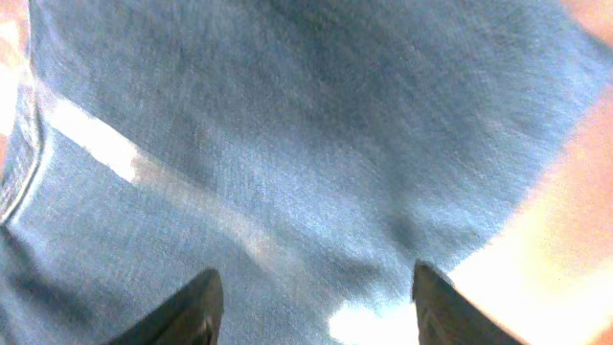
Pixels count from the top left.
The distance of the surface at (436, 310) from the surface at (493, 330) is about 1.5 cm.
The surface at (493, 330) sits 5.9 cm from the camera.
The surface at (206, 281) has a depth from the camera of 8.1 cm.
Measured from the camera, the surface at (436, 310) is 7.3 cm away.
